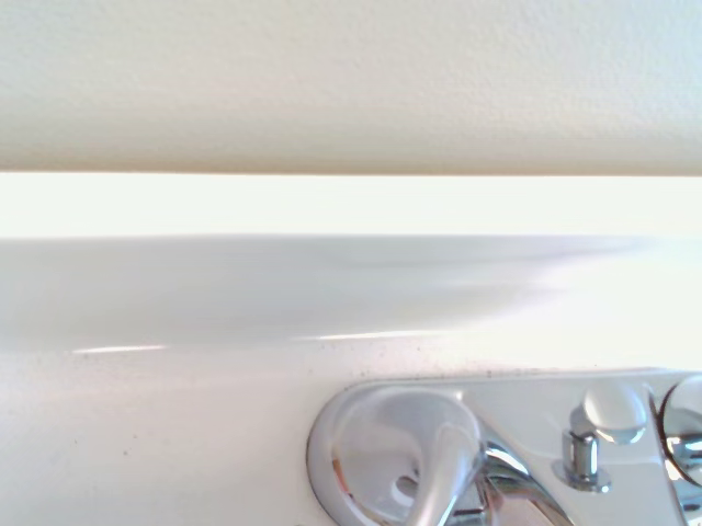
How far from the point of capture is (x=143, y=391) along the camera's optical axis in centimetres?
24.1

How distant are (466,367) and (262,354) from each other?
3.21 inches

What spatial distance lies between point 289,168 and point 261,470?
0.136m

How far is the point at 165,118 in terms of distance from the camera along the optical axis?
276 mm

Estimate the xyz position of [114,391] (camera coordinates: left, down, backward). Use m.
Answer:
(0.089, 0.045, -0.240)

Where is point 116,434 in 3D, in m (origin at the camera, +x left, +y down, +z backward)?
(0.085, 0.059, -0.232)

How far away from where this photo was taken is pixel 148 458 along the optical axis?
9.01 inches

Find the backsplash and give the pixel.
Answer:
[352,202]

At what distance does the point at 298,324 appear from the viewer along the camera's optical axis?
264mm

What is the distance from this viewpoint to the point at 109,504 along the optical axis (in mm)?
218

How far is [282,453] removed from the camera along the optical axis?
237 millimetres

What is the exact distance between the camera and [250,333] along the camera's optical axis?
25.9 centimetres

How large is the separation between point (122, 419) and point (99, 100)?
127 millimetres

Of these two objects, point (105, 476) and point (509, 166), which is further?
point (509, 166)

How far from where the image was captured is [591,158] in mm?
321

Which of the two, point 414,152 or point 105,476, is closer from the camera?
point 105,476

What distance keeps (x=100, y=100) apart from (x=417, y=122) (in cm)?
13.2
